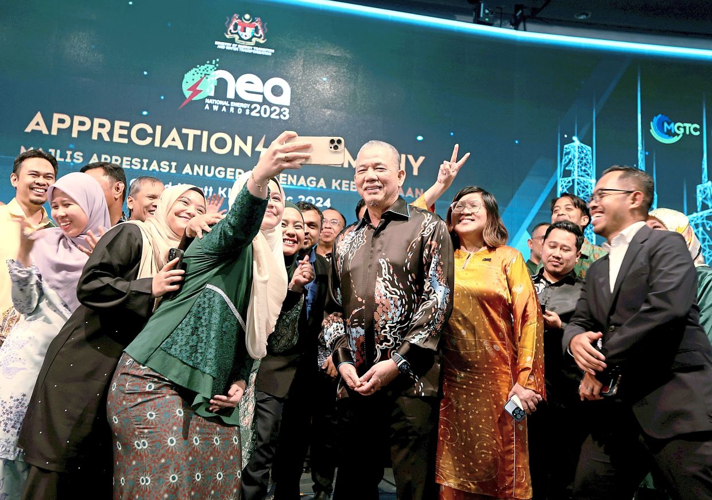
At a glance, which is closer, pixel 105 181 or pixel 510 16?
pixel 105 181

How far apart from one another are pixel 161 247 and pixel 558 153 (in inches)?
185

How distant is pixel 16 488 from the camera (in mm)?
2365

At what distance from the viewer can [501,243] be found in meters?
2.71

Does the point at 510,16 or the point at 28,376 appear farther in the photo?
the point at 510,16

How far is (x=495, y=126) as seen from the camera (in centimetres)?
574

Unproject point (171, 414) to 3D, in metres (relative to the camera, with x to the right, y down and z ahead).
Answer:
(-0.56, 0.50, 1.75)

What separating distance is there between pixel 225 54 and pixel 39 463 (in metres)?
4.10

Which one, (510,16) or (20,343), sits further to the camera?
(510,16)

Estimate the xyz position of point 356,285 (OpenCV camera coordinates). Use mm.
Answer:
(1, 142, 2258)

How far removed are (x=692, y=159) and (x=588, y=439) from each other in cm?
468

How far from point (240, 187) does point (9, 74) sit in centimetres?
401

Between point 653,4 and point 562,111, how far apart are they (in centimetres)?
166

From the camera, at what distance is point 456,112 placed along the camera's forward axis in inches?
225

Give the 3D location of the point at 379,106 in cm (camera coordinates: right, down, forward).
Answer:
(23, -141, 559)

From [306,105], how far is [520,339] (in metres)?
3.62

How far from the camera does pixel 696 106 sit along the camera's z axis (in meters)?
6.02

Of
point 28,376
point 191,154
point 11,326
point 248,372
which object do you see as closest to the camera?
point 248,372

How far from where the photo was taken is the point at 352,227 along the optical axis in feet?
8.11

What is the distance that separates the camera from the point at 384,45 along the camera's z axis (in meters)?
5.66

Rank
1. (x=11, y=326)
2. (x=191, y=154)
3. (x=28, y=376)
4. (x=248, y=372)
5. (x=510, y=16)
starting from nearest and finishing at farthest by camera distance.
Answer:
(x=248, y=372) < (x=28, y=376) < (x=11, y=326) < (x=191, y=154) < (x=510, y=16)

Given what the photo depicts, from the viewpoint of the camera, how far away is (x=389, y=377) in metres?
2.08

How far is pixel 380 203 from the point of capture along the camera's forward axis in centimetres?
233
